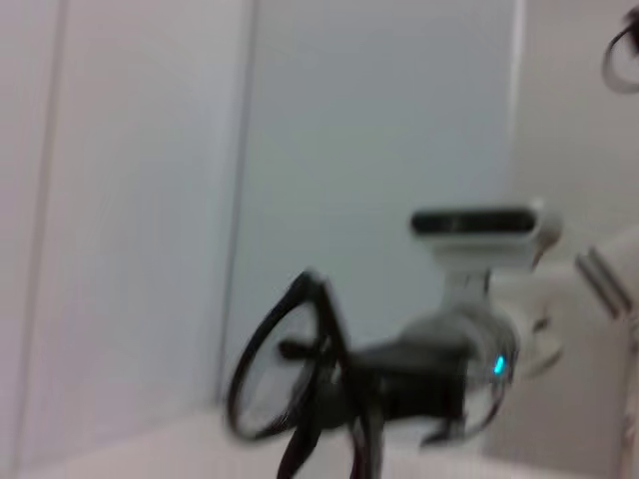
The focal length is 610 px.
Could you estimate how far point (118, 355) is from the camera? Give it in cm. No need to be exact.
68 cm
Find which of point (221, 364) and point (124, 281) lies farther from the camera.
Point (221, 364)
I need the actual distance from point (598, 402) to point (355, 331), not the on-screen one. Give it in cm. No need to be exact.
99 cm
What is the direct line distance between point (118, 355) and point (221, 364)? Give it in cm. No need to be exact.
26 cm
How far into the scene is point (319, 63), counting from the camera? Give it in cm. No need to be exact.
89 cm
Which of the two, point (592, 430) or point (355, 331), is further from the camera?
Point (592, 430)
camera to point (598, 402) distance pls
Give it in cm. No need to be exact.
154 cm
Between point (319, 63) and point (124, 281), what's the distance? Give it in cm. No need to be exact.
44 cm
